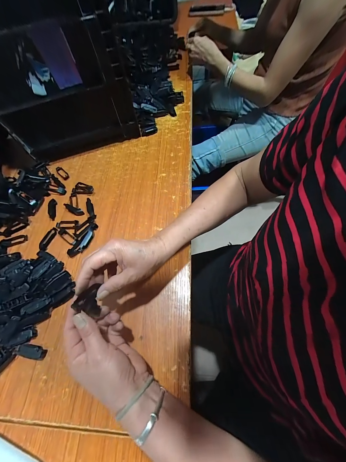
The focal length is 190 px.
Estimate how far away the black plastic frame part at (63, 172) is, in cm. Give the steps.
Edges: (56, 167), (68, 179)
Physical size ≈ 4.7 cm
Size in the image = √((68 − 56)² + (179 − 167)²) = 17 px
Depth = focal length × physical size / size in the image = 190 × 4.7 / 17 = 52.5 cm
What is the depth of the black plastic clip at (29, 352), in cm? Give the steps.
Edges: (16, 348), (46, 355)
Physical size ≈ 5.3 cm
Size in the image = √((46 − 16)² + (355 − 348)²) = 31 px
Depth = focal length × physical size / size in the image = 190 × 5.3 / 31 = 32.5 cm
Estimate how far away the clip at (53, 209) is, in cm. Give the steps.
Edges: (53, 198), (51, 220)
Physical size ≈ 5.3 cm
Size in the image = √((53 − 51)² + (220 − 198)²) = 22 px
Depth = focal length × physical size / size in the image = 190 × 5.3 / 22 = 45.8 cm
